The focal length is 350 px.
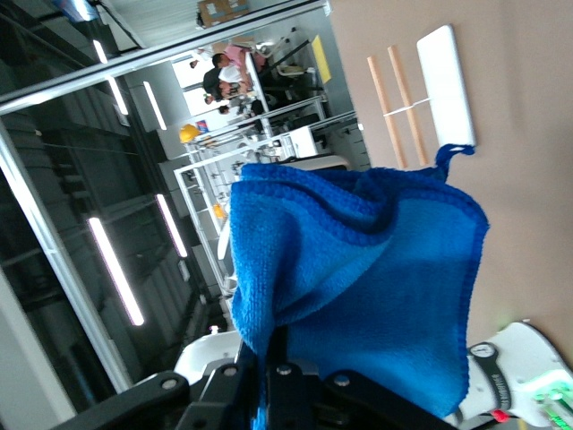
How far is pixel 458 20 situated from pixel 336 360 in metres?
0.683

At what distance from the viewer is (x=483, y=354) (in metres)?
0.691

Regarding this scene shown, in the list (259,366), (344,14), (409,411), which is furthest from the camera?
(344,14)

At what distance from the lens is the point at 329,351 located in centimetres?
15.0

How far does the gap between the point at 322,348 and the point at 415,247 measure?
0.059 metres

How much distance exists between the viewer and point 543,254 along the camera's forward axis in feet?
2.011

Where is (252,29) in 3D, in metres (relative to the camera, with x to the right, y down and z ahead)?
(-0.119, -0.607, 1.116)

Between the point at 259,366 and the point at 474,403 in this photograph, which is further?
the point at 474,403

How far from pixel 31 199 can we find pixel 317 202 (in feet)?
4.856

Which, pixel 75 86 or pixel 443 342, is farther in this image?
pixel 75 86

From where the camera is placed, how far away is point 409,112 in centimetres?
69.0

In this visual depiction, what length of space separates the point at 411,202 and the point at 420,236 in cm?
1.6

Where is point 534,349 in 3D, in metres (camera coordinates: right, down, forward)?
(0.477, 0.260, 0.668)

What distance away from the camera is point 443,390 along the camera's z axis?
0.156 meters

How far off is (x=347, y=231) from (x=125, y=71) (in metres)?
1.202

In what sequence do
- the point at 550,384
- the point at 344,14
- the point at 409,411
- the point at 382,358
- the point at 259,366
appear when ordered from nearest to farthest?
the point at 409,411, the point at 259,366, the point at 382,358, the point at 550,384, the point at 344,14

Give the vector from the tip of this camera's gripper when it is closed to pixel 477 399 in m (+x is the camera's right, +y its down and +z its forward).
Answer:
(0.370, 0.288, 0.489)

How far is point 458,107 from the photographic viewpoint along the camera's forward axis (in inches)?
26.85

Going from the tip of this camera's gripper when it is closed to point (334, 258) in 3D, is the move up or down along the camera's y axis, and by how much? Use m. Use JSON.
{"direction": "up", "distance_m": 0.044}

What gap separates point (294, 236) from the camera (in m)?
0.129

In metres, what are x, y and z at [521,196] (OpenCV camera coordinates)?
(0.417, -0.035, 0.615)

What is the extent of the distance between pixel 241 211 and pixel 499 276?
808mm

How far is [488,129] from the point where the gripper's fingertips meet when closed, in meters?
0.647

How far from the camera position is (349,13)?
102.3 centimetres

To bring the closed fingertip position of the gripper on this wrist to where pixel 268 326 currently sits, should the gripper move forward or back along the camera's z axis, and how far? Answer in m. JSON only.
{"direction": "back", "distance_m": 0.035}

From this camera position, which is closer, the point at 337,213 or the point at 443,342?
the point at 337,213

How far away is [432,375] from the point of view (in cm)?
15.4
